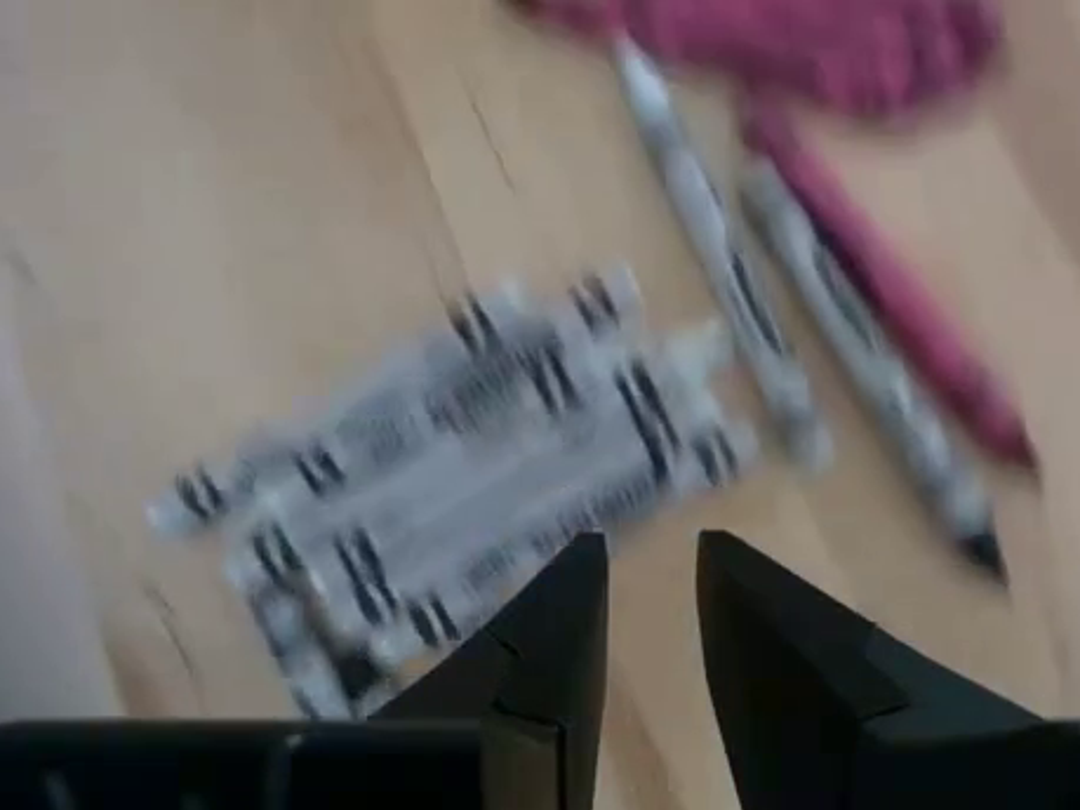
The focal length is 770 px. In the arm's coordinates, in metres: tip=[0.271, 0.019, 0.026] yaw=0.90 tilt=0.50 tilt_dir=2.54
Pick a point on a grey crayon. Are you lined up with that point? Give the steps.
Grey crayon: at (951, 490)
Spot straight below the gripper: (651, 551)
Error right in the picture: about 0.058 m
Error up in the picture: about 0.013 m
Picture right, in the arm's axes = (cos(yaw), sin(yaw)) = (cos(0.90), sin(0.90)) = (0.622, 0.783)
Picture up, in the arm's axes = (-sin(yaw), cos(yaw)) = (-0.783, 0.622)
Move = error right * picture right + error up * picture up = 0.058 * (0.622, 0.783) + 0.013 * (-0.783, 0.622) = (0.026, 0.054) m
New position = tip + move = (0.271, 0.019) + (0.026, 0.054) = (0.297, 0.073) m
Length of the move = sqrt(0.026^2 + 0.054^2) = 0.060 m
Lined up (within 0.02 m)? 0.060 >= 0.02, so no
